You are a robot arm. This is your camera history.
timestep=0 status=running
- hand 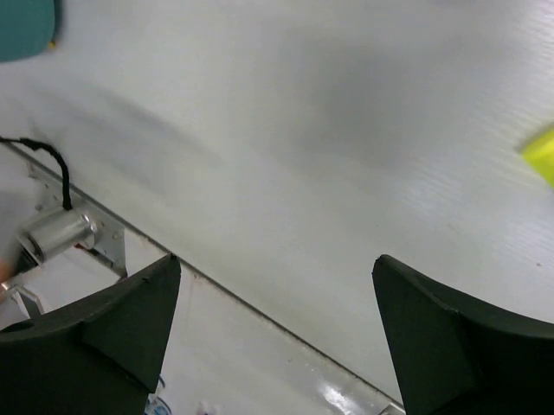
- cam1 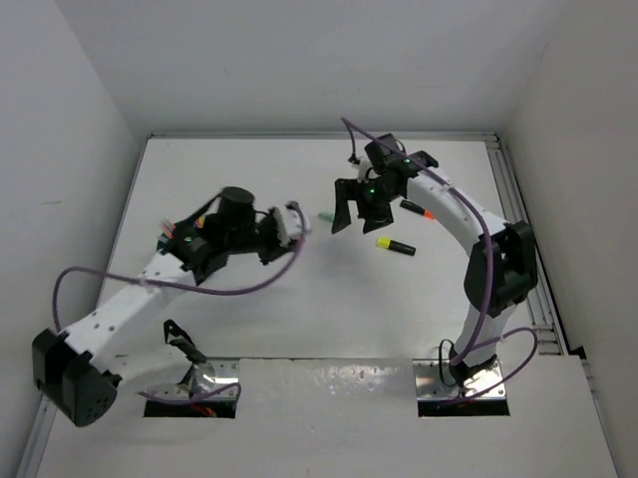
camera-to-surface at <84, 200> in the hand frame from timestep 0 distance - 20 inches
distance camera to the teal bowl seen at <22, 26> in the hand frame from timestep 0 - 13 inches
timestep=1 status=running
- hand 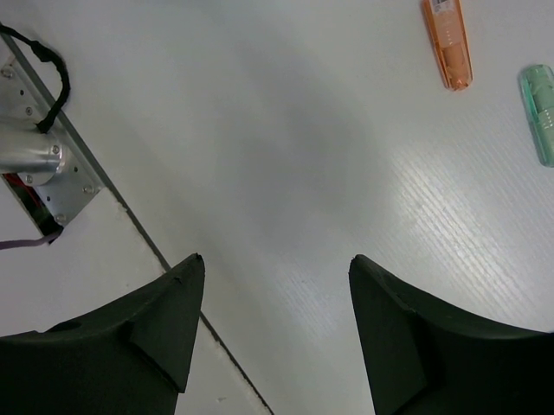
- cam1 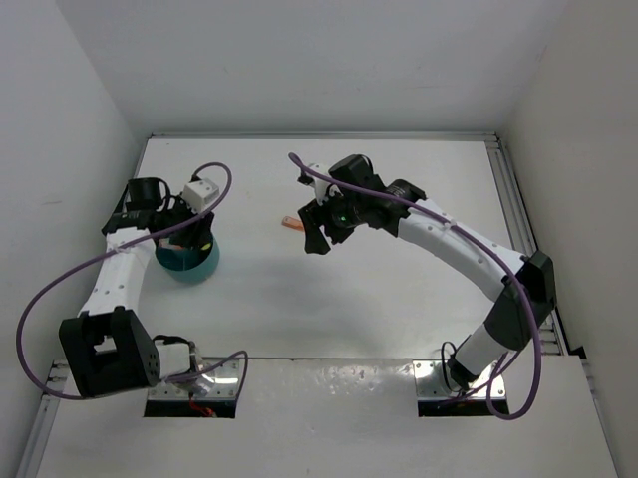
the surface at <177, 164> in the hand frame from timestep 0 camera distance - 15 inches
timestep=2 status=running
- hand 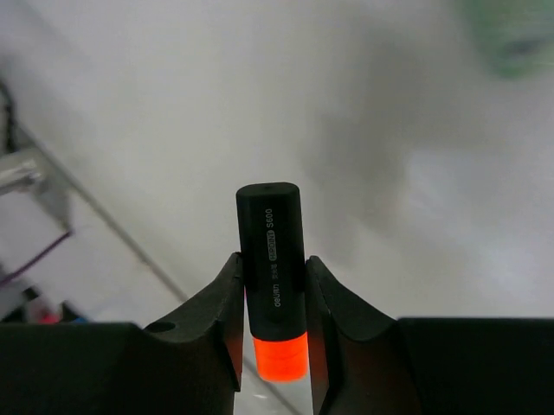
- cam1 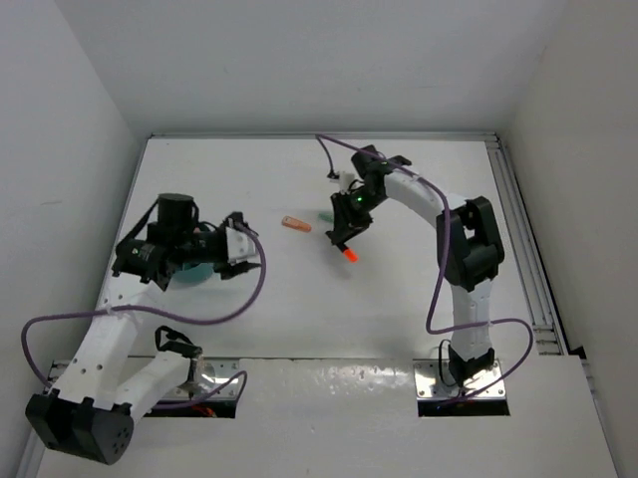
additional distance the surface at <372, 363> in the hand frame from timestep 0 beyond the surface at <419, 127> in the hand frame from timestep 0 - 5 inches
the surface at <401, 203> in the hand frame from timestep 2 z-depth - 8 inches
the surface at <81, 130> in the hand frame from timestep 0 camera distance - 17 inches
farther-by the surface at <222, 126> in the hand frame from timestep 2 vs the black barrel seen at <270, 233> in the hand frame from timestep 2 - 4 inches
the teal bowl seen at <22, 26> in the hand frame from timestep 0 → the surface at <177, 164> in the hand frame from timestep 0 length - 7 inches
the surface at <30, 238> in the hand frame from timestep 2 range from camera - 24 inches
